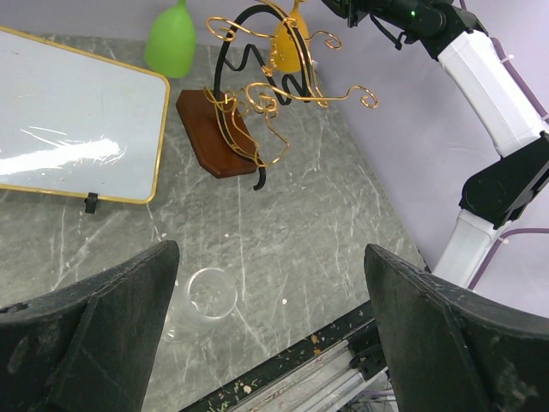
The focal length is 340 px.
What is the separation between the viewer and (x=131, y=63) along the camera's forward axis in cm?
69.0

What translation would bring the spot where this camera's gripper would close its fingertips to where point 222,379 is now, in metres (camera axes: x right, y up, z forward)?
(-0.079, -0.241, 0.357)

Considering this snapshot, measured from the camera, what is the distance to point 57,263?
0.471m

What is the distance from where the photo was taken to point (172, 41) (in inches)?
21.30

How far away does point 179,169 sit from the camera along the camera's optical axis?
631 millimetres

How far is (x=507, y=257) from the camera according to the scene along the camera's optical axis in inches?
28.75

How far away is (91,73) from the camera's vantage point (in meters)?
0.489

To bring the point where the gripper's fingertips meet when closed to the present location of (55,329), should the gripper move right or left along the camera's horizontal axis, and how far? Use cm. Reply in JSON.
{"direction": "left", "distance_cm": 4.4}

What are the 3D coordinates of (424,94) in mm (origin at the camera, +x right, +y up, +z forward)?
(361, 272, 799)

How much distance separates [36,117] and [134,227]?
20.6cm

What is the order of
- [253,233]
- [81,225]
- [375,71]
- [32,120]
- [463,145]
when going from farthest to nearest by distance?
1. [375,71]
2. [463,145]
3. [253,233]
4. [81,225]
5. [32,120]

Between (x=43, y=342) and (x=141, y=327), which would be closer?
(x=43, y=342)

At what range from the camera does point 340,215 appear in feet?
2.543

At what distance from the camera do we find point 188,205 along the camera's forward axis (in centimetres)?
60.7

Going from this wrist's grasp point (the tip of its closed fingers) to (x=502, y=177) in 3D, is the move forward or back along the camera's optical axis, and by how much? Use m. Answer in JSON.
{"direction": "forward", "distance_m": 0.281}

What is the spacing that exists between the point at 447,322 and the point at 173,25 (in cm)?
58.6

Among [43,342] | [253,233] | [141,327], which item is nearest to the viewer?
[43,342]

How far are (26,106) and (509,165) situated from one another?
64.6cm

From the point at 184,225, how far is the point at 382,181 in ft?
1.937

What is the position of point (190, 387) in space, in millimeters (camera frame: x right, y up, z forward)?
(-121, -259, 481)

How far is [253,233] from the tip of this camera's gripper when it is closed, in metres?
0.497

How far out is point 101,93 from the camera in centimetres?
49.9

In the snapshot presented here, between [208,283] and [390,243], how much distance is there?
542 mm

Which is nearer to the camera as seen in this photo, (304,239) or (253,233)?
(253,233)

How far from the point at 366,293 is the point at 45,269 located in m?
0.579

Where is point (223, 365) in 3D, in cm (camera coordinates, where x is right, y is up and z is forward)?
(-7.7, -24.2, 51.5)

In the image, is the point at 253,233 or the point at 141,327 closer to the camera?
the point at 141,327
